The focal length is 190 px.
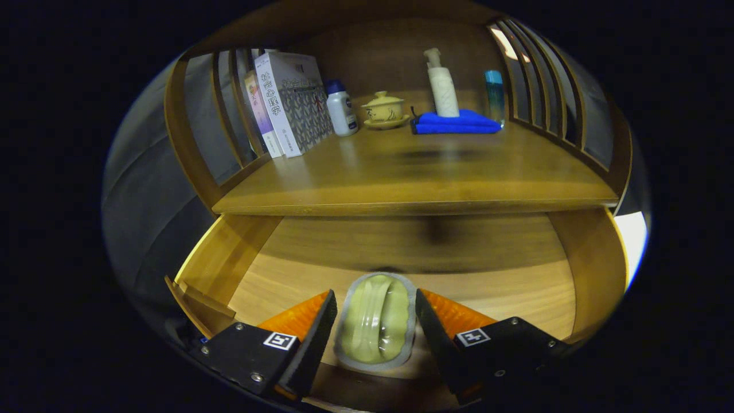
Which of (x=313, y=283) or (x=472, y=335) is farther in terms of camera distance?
(x=313, y=283)

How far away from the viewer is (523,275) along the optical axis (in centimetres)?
14.8

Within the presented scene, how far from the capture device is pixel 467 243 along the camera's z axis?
0.665ft

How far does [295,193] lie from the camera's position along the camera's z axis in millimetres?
173

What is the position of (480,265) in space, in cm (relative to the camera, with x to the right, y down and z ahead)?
(11.9, 6.5, 17.6)

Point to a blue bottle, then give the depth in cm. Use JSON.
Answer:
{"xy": [494, 94], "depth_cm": 21.8}

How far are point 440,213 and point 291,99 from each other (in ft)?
0.995

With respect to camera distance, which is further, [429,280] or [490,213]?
[429,280]

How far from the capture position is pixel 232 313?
0.566 ft

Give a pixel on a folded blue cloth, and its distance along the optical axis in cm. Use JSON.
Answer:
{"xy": [459, 123], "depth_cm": 23.2}

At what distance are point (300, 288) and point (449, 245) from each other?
0.621 ft

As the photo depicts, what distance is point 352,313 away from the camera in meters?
0.126

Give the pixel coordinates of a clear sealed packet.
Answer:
(375, 321)

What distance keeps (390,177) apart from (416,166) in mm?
31

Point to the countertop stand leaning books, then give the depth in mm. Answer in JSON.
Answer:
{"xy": [292, 103], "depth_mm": 240}

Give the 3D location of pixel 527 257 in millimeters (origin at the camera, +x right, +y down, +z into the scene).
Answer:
(186, 61, 162)

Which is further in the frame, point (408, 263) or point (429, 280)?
point (408, 263)

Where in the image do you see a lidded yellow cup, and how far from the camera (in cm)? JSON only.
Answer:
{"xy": [383, 109], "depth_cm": 27.5}

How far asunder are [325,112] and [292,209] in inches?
12.25

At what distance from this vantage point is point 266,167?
28.9 cm

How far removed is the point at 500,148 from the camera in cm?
17.5

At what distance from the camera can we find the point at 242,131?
251 mm

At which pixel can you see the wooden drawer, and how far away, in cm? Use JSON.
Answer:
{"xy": [504, 287], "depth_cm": 14.6}
